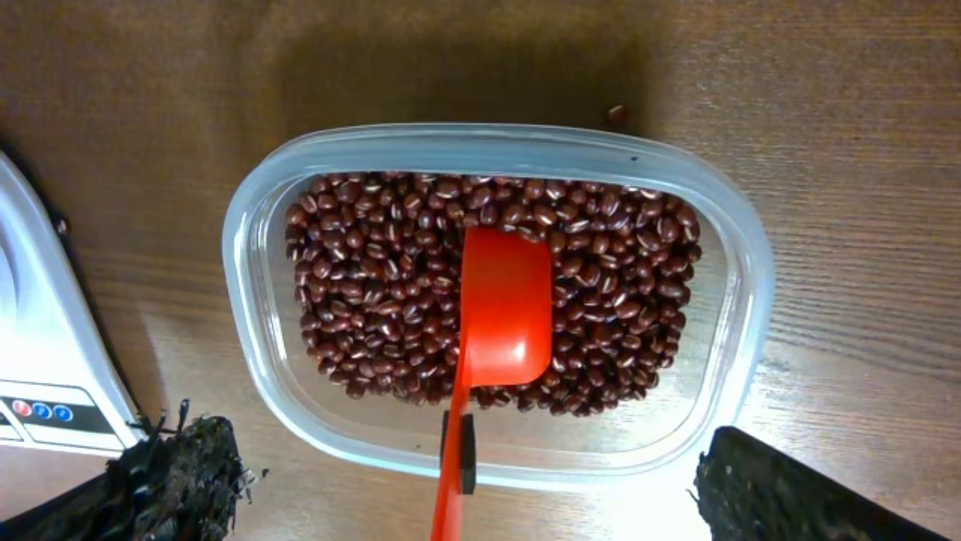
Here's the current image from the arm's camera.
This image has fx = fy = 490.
Q: Is the scale near 68,411 less than 6 inches from where the fingers end? Answer yes or no.
A: no
Q: distance gripper fingertips→the scoop near 505,268?
A: 2.7 inches, roughly.
